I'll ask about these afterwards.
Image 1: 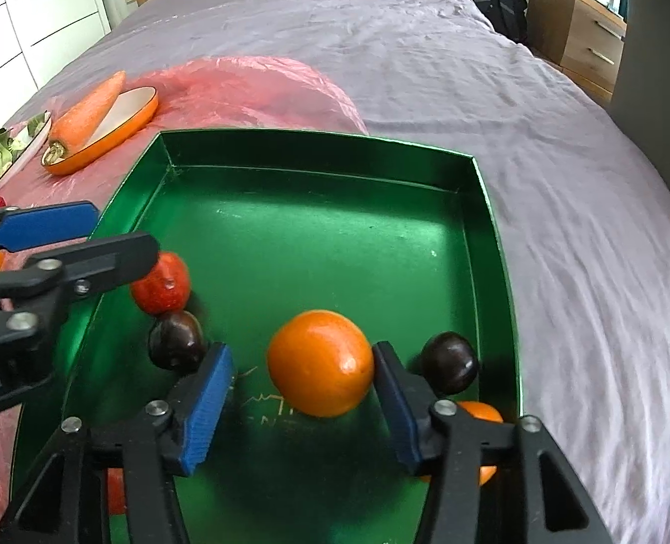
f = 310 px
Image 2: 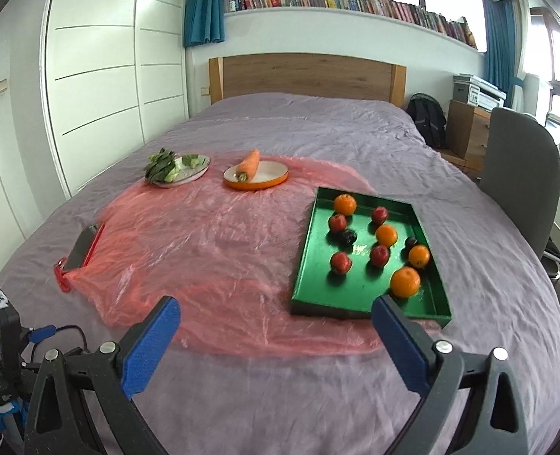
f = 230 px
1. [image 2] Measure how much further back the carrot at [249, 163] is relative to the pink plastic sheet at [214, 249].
21.2cm.
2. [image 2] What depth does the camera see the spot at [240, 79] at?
159.5cm.
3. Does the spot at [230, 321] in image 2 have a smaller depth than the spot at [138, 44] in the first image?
Yep.
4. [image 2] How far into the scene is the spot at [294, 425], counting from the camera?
16.6cm.
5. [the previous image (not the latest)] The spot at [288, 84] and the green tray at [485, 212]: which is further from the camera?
The spot at [288, 84].
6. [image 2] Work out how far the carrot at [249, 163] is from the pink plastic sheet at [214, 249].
29.4cm.
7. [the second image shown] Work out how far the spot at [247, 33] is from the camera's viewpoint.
139.2cm.
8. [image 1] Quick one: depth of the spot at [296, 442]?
11.6cm.
